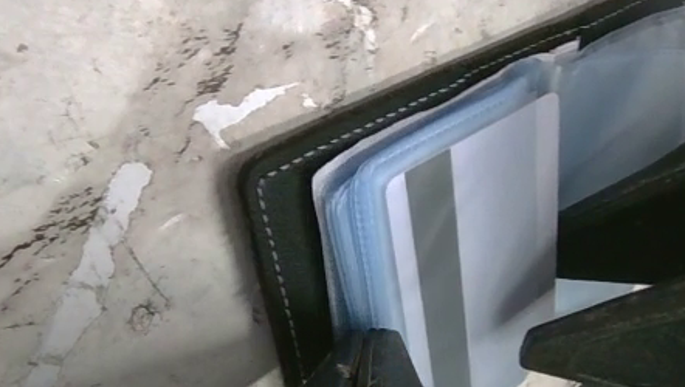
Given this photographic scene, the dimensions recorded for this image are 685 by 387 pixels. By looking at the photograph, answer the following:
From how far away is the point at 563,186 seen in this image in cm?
18.1

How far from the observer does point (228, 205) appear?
127 millimetres

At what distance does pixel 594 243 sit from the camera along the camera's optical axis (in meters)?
0.18

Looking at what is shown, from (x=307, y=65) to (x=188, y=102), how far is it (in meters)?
0.02

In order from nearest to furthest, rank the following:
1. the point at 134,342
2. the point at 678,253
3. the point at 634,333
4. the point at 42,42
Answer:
1. the point at 42,42
2. the point at 134,342
3. the point at 634,333
4. the point at 678,253

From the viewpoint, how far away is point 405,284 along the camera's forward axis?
147 mm

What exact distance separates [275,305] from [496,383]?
0.08 meters

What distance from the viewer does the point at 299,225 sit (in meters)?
0.13

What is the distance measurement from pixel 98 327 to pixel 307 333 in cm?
4.3

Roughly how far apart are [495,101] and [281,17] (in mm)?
54

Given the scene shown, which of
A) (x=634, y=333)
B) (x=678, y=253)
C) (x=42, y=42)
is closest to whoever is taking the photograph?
(x=42, y=42)

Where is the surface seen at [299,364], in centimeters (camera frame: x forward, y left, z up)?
(14.5, 0.9, -3.7)

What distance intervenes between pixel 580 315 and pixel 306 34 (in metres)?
0.09

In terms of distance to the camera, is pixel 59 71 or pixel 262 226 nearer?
pixel 59 71

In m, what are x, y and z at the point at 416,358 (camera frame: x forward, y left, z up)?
(0.157, -0.018, -0.040)

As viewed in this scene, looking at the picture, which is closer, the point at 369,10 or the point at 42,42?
the point at 42,42

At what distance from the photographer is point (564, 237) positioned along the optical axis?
0.18 metres

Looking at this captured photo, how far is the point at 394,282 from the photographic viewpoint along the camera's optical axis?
5.66 inches

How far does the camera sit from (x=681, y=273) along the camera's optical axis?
7.23 inches

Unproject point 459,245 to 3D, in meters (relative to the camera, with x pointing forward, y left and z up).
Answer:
(0.154, -0.027, -0.012)

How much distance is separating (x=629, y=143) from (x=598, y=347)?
0.07 metres

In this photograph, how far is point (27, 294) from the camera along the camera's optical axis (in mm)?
108
